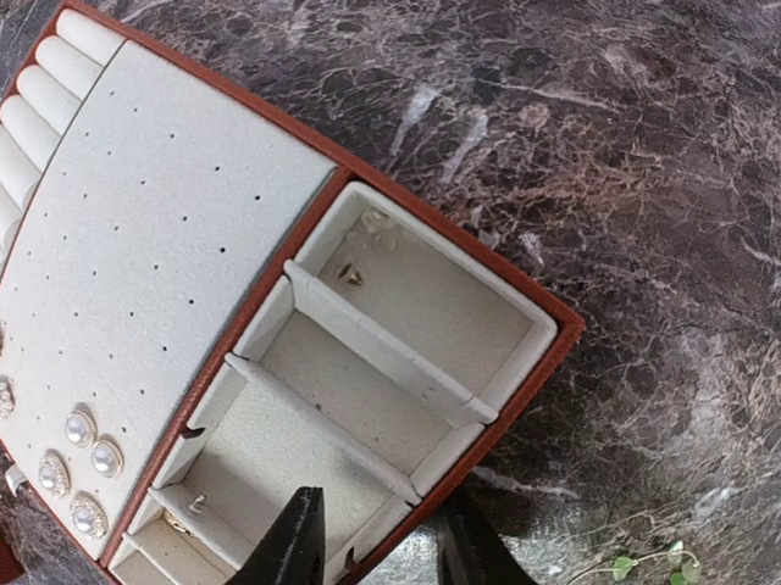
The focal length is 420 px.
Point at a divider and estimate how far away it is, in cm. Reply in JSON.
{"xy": [359, 332], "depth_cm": 8.8}
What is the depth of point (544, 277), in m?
0.101
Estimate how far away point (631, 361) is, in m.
0.097
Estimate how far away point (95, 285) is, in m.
0.097
